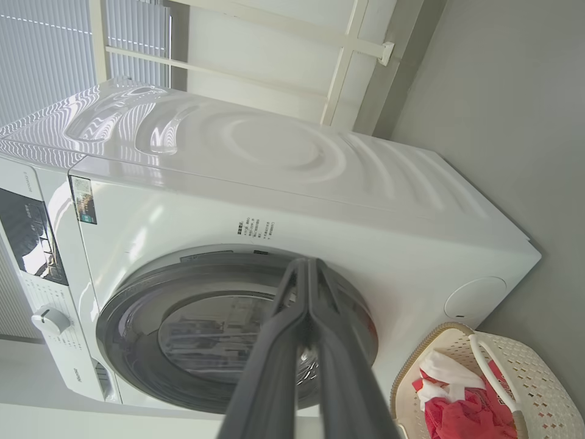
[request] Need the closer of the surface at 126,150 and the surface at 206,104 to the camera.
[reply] Going with the surface at 126,150.
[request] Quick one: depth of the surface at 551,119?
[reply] Estimated at 20.5 in.
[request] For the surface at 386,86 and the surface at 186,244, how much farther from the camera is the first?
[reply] Around 27.3 in, I think.
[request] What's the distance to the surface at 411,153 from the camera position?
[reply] 30.2 in or so.
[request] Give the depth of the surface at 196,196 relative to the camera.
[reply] It's roughly 15.1 in from the lens.
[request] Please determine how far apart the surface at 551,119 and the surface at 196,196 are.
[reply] roughly 24.2 in
